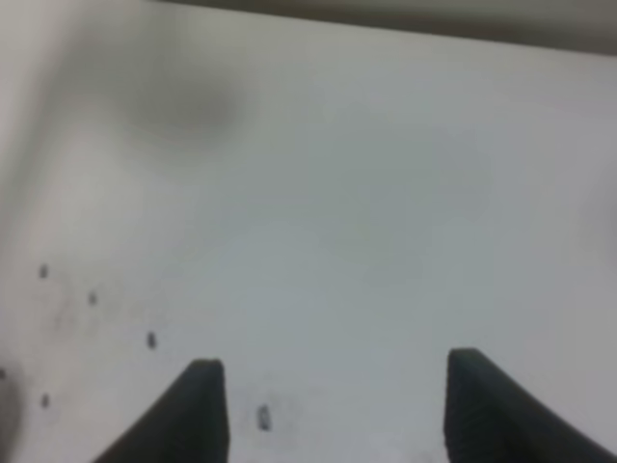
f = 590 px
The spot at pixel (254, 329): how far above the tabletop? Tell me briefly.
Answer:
It's 0 mm up.
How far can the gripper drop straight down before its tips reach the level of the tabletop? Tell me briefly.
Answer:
The drop is 140 mm.
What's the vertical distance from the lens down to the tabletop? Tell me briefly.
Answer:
The camera is at 243 mm.
